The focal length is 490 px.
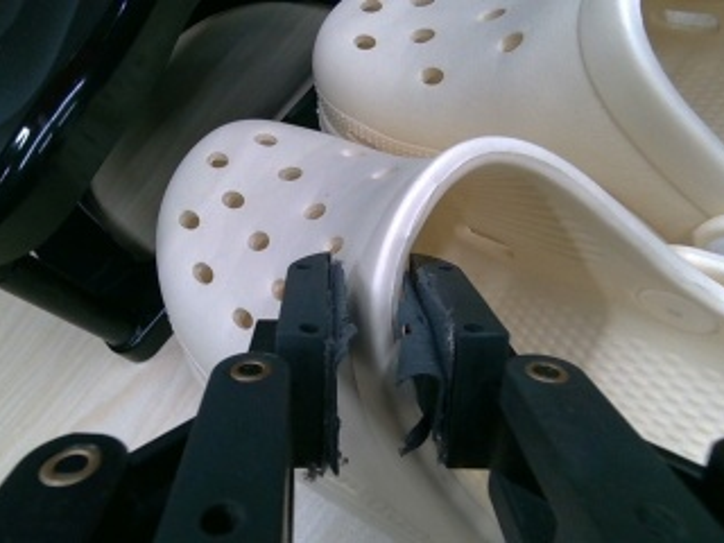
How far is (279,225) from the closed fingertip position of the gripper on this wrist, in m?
0.065

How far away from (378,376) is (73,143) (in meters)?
0.120

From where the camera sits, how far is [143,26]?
0.496 feet

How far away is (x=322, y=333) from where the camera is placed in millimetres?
77

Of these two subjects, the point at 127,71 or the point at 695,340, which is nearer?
the point at 695,340

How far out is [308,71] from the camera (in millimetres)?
282

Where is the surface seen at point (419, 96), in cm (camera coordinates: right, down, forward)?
(1.9, -5.9, 16.7)

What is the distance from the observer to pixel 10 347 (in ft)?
0.840

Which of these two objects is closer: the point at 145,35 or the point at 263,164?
the point at 145,35

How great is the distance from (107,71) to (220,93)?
161 millimetres

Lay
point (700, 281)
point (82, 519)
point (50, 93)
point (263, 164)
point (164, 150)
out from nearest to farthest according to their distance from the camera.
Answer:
point (82, 519) < point (700, 281) < point (50, 93) < point (263, 164) < point (164, 150)

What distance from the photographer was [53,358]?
0.243 m

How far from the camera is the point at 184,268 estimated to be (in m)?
0.171

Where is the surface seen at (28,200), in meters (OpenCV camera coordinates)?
(-0.100, -0.021, 0.140)

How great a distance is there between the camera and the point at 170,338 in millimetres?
225

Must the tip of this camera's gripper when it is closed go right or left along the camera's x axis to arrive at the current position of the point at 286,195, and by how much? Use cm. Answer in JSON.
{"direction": "left", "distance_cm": 2.9}

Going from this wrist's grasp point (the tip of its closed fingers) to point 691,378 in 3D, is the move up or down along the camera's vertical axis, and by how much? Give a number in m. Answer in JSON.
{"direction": "down", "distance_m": 0.019}

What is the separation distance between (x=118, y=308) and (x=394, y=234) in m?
0.161

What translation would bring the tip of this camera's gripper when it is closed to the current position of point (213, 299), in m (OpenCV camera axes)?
(-0.053, 0.002, 0.050)

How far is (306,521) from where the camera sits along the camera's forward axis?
0.172 metres

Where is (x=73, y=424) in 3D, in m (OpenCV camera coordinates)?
(-0.135, 0.072, 0.221)

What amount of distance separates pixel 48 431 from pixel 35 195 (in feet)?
0.453

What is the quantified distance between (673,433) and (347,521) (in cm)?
10.3

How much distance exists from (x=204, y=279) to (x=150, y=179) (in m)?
0.142

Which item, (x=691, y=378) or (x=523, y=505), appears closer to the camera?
(x=523, y=505)

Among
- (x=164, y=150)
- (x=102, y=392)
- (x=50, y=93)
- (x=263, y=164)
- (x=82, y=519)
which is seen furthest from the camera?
(x=164, y=150)

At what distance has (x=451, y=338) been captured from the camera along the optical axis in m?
0.078
